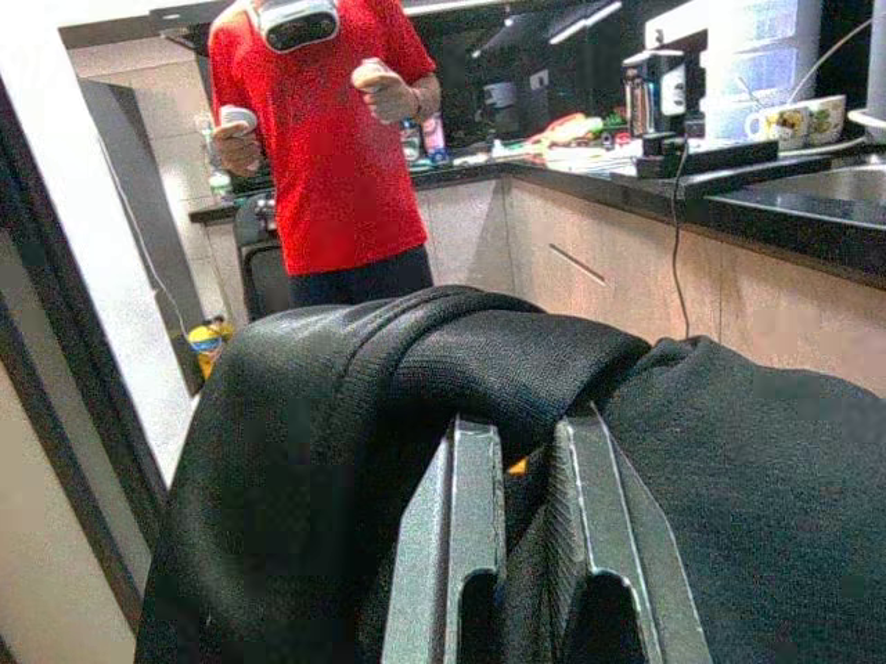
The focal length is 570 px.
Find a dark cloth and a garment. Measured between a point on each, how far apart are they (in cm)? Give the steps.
Dark cloth: at (402, 275), depth: about 122.0 cm
Garment: at (357, 228), depth: about 115.5 cm
Difference across the image: about 12.4 cm
Depth difference = 122.0 - 115.5 = 6.5 cm
Straight-line distance = sqrt(difference across the image^2 + depth difference^2) = sqrt(12.4^2 + 6.5^2) = 14.0 cm
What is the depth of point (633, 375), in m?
0.109
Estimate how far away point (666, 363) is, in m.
0.114
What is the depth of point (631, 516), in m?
0.072
